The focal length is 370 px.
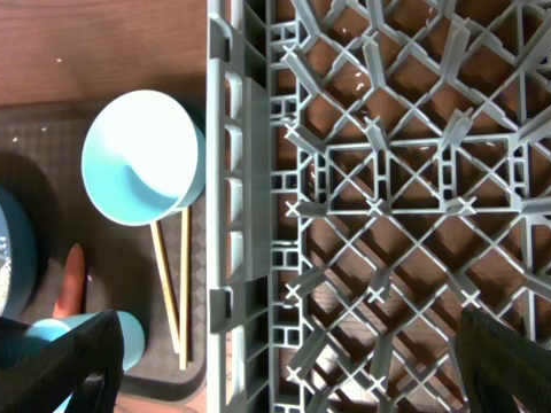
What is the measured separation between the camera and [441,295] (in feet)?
0.941

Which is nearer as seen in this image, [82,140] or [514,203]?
[514,203]

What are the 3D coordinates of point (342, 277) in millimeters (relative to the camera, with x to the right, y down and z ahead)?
(58, 61, 319)

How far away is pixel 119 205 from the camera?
1.154 feet

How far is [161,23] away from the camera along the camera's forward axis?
0.395 meters

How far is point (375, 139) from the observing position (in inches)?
10.39

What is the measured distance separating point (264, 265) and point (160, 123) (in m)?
0.167

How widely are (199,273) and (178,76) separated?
20.1 cm

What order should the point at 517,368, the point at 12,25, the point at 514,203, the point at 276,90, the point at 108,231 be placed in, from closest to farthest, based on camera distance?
the point at 517,368
the point at 514,203
the point at 276,90
the point at 108,231
the point at 12,25

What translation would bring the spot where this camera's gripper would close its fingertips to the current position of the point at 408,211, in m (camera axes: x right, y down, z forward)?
(0.101, -0.030, 0.195)

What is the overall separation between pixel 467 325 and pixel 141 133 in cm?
34.4

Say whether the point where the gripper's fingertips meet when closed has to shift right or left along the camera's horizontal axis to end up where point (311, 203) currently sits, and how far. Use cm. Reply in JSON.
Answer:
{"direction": "right", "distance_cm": 2.4}

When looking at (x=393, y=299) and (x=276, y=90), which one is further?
(x=276, y=90)

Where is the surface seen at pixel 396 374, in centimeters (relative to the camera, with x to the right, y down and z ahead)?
(9.9, 13.7, 29.7)

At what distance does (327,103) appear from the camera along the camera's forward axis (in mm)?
320

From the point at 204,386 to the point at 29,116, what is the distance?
1.207ft

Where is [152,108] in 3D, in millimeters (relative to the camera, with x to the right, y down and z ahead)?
(-110, -88, 340)

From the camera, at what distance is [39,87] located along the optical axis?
1.473 feet

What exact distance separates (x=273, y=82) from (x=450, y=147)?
16.1 cm

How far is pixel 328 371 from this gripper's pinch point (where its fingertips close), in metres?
0.250

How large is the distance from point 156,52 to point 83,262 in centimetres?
23.6

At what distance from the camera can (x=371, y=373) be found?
0.242 metres

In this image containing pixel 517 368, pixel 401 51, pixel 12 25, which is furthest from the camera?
pixel 12 25

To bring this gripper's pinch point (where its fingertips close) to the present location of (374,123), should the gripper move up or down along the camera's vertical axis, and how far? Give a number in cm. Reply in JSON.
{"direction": "up", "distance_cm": 8.7}

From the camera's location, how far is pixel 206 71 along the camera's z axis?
374mm

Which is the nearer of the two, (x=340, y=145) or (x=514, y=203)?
(x=514, y=203)

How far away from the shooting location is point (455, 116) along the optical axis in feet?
0.749
